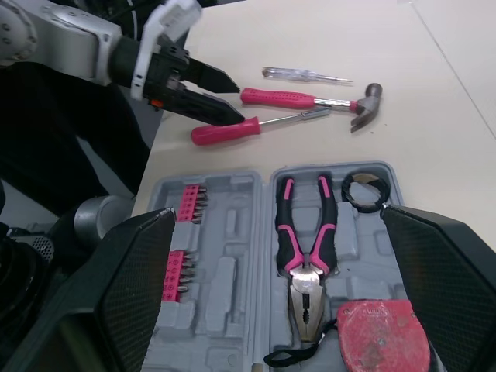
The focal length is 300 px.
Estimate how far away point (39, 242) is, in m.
0.331
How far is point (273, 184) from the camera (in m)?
0.322
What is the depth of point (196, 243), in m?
0.296
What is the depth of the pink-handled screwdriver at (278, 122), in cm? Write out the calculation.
Real size ≈ 17.9 cm
Endpoints: (191, 137), (327, 114)
Size in the image = √((327 − 191)² + (137 − 114)²) = 138 px
Depth = focal length × real size / size in the image = 300 × 17.9 / 138 = 38.9 cm
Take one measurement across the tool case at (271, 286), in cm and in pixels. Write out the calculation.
Real size ≈ 15.8 cm
Endpoints: (267, 184), (275, 349)
Size in the image = √((275 − 267)² + (349 − 184)²) = 165 px
